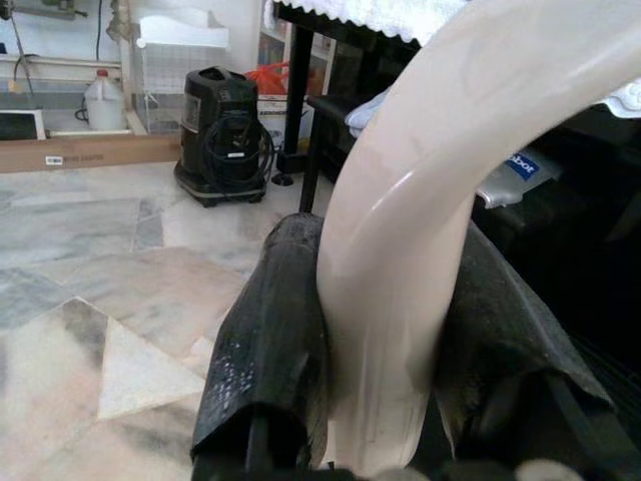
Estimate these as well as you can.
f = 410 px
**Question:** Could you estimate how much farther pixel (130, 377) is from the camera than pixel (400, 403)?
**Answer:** From the viewpoint, pixel (130, 377) is farther than pixel (400, 403) by approximately 748 millimeters.

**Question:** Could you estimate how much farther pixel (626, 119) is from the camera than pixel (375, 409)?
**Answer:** From the viewpoint, pixel (626, 119) is farther than pixel (375, 409) by approximately 560 millimeters.

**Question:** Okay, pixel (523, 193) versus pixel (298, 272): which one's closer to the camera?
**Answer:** Pixel (523, 193) and pixel (298, 272) differ in depth, and the closer of them is pixel (298, 272).

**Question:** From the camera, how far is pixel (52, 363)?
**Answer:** Judging by eye, pixel (52, 363) is 815 millimeters from the camera.

